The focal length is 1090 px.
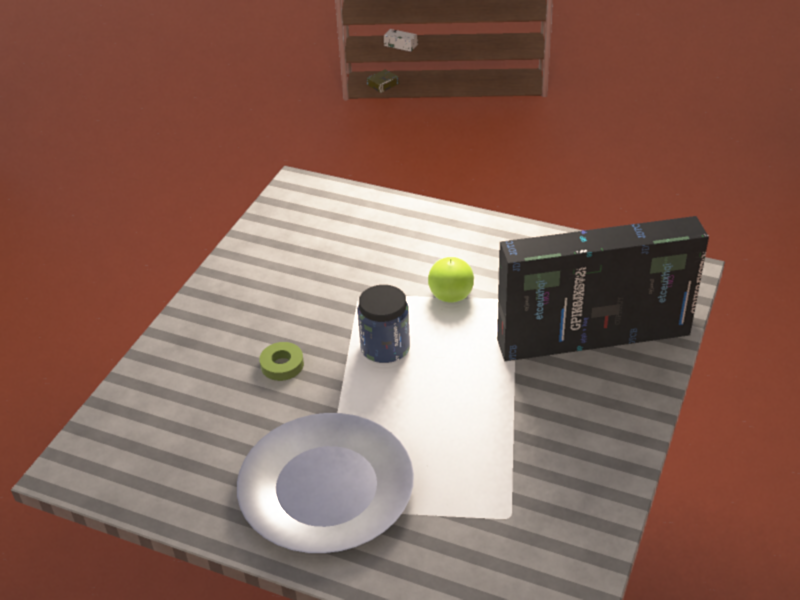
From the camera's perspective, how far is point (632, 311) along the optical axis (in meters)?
1.733

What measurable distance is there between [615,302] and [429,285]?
0.322 m

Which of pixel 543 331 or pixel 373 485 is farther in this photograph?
pixel 543 331

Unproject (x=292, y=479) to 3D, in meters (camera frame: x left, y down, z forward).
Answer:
(0.157, 0.262, 1.594)

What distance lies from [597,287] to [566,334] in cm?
10.2

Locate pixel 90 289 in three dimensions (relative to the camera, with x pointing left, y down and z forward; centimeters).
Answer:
(86.0, -2.9, 303.6)

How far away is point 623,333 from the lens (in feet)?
5.782

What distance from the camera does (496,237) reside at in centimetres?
200.3

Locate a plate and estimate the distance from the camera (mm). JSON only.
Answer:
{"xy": [325, 482], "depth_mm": 1588}

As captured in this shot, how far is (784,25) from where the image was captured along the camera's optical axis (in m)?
3.998

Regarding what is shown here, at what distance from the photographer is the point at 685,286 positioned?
171.5 cm

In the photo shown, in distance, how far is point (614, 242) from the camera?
165.1 cm

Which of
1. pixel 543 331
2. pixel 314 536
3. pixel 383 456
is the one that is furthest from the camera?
pixel 543 331

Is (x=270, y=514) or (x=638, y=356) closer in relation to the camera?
(x=270, y=514)

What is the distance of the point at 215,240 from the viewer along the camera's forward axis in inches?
125.16

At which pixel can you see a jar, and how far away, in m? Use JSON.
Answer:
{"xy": [383, 323], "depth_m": 1.709}

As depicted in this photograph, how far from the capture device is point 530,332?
1727mm

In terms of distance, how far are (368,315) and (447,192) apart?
165.3 cm
